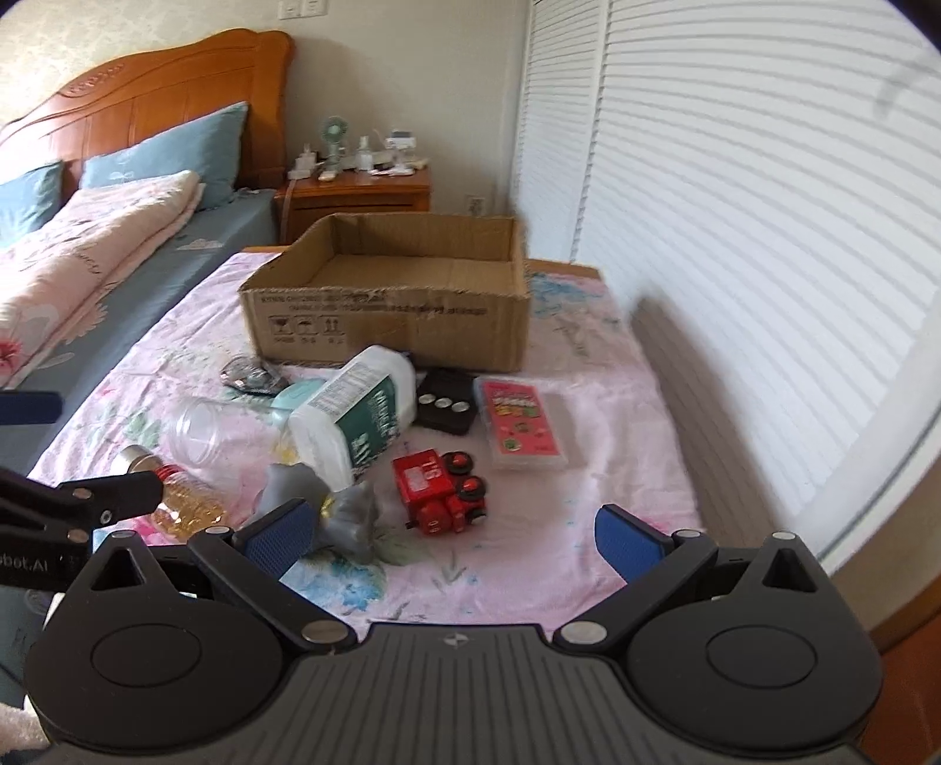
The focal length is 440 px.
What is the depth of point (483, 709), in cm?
4.3
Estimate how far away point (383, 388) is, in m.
0.281
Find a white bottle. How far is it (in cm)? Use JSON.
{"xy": [347, 423], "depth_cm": 25.8}
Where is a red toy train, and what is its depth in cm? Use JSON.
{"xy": [442, 498], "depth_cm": 25.8}
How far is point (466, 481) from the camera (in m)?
0.261
